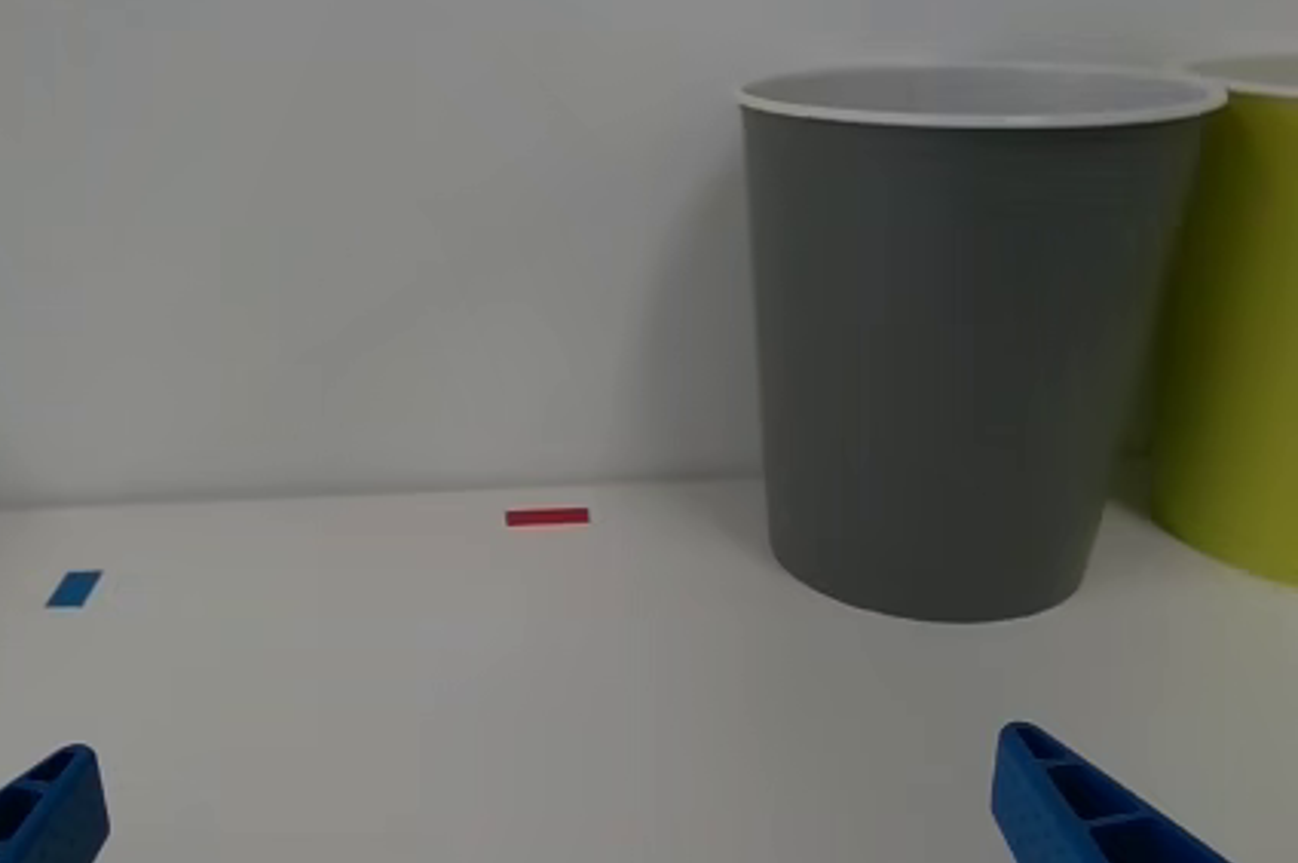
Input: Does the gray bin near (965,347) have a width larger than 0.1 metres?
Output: yep
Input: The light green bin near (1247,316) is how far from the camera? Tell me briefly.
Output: Maybe 0.538 metres.
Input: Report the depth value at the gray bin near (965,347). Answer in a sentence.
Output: The camera is 0.477 metres from the gray bin near (965,347).
